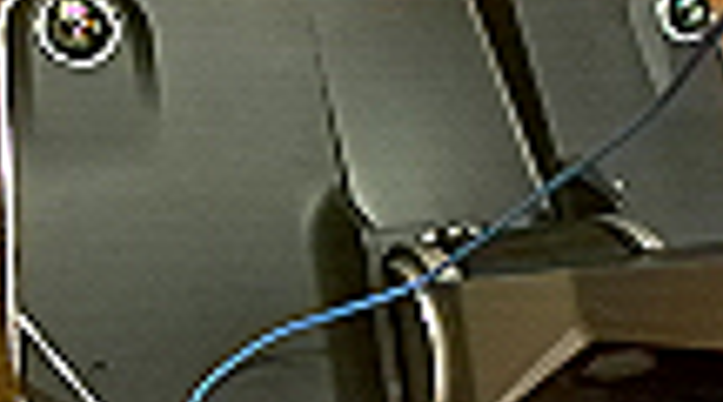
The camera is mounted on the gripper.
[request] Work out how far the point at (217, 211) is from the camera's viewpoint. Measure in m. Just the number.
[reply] 0.416
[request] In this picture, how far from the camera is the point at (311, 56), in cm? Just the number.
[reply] 46.6
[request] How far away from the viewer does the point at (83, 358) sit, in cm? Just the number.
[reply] 36.8
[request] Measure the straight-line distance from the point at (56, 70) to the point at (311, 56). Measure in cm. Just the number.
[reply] 18.1
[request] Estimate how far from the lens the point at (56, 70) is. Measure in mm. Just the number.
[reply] 407
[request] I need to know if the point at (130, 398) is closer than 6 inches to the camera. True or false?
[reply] False
